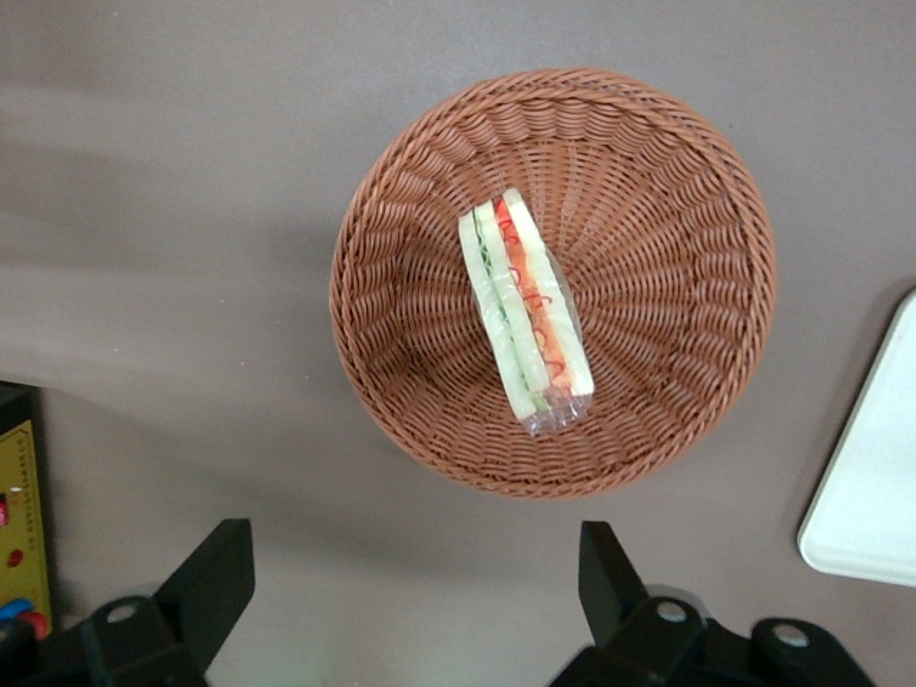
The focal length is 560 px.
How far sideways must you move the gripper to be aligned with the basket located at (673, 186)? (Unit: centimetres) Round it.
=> Right by 16 cm.
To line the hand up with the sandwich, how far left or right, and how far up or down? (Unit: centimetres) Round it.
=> Right by 5 cm and up by 5 cm.
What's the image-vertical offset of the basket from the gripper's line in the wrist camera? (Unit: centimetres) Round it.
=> Up by 13 cm.
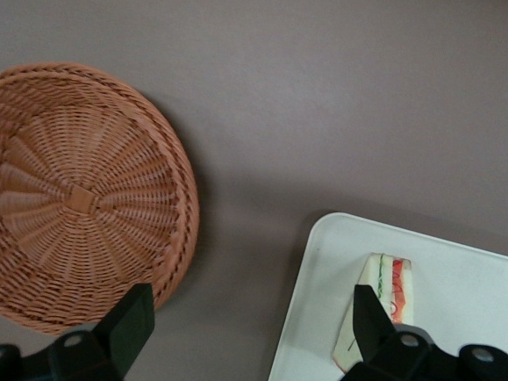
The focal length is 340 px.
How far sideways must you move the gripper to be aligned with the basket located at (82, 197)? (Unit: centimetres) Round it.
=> Left by 22 cm.
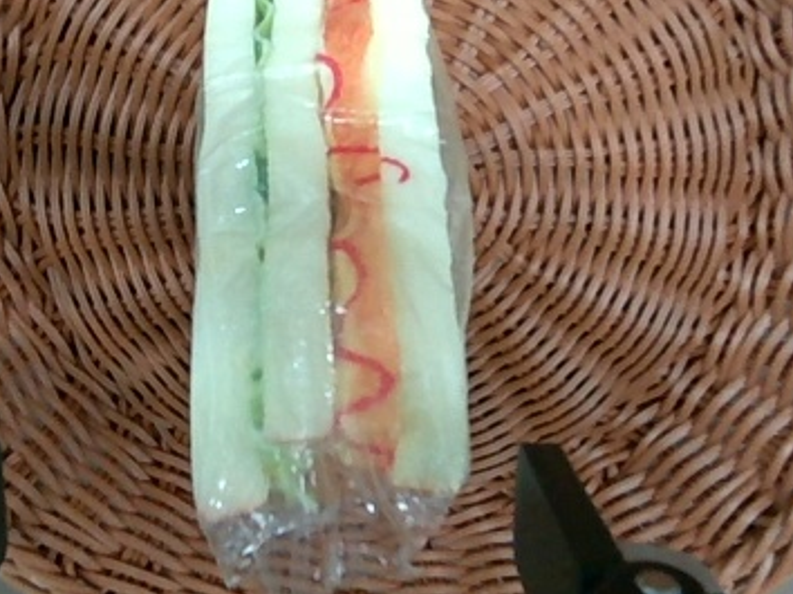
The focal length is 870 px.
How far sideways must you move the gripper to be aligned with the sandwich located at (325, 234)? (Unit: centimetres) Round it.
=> Right by 1 cm.
